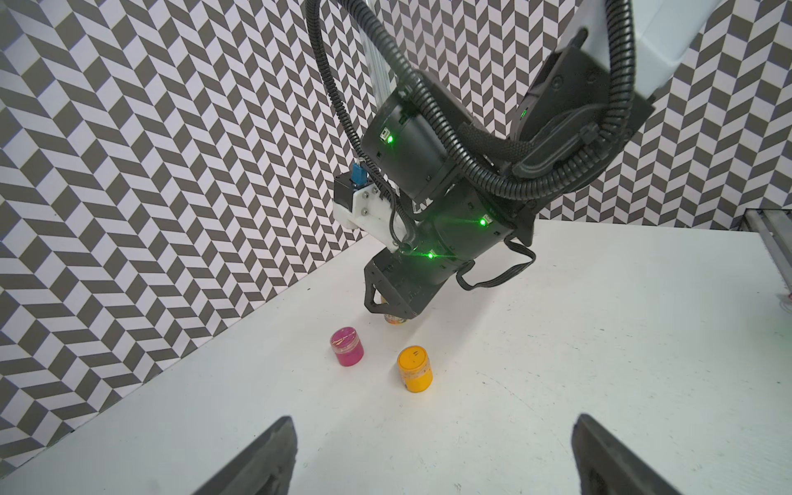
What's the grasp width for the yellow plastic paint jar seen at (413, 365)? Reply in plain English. It measures about 3.2cm.
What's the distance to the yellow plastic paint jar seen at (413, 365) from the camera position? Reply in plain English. Close to 29.4cm.
